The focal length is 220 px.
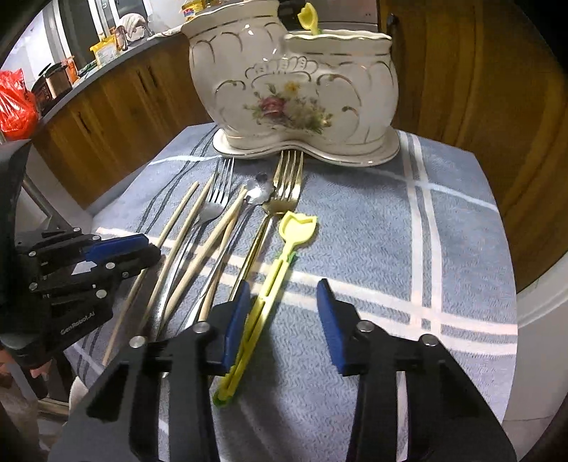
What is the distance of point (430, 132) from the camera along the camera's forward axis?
278mm

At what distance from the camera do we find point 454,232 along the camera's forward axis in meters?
0.130

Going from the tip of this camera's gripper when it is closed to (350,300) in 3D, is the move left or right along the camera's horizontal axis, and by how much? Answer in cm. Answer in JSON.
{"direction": "right", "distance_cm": 4.0}

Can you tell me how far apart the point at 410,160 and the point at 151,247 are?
9.71 inches

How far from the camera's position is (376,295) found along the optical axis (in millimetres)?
119

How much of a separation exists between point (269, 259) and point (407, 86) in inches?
14.26

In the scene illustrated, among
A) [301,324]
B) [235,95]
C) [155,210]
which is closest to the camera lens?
[301,324]

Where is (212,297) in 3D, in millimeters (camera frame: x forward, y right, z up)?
(134, -45, -42)

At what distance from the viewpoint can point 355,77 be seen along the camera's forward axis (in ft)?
0.344

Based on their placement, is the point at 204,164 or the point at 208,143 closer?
the point at 204,164

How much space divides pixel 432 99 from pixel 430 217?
251mm

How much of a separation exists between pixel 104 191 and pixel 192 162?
1.321m

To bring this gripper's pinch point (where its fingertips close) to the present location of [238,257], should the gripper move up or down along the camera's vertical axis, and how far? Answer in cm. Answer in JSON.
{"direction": "up", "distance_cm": 2.0}

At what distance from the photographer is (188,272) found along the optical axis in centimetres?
14.4

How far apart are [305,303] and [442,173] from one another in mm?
179

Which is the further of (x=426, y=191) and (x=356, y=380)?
(x=426, y=191)

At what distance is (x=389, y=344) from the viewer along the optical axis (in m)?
0.064

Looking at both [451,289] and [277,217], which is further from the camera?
[277,217]

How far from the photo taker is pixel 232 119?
15.9cm

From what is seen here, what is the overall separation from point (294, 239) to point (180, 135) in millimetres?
270

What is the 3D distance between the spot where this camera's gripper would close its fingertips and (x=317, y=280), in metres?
0.022

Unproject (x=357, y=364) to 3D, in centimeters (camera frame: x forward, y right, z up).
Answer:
(6.1, 2.6, -4.4)

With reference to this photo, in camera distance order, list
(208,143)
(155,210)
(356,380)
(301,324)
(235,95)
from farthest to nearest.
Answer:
(208,143) → (155,210) → (235,95) → (301,324) → (356,380)

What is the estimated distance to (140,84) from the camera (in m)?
0.765

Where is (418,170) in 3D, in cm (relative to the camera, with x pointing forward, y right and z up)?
(17.2, 13.0, 5.9)

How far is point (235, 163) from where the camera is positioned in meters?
0.214

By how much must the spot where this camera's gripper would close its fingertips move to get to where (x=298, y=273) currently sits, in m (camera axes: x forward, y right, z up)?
(0.007, 0.010, 0.011)
